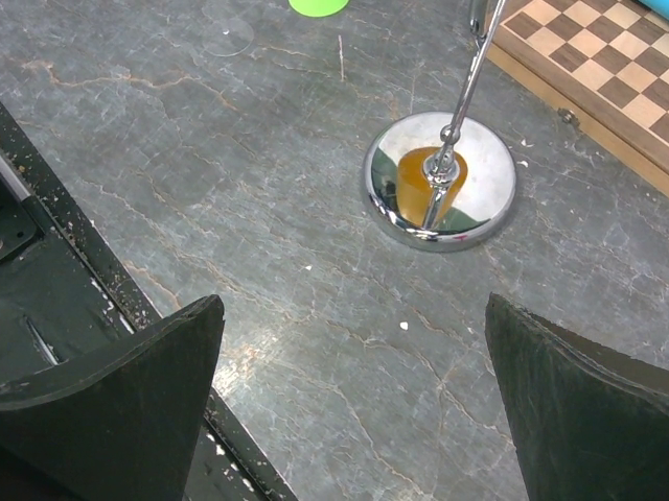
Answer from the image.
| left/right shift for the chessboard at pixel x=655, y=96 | 295mm to the right |
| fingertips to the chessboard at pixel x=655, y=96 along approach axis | 316mm |
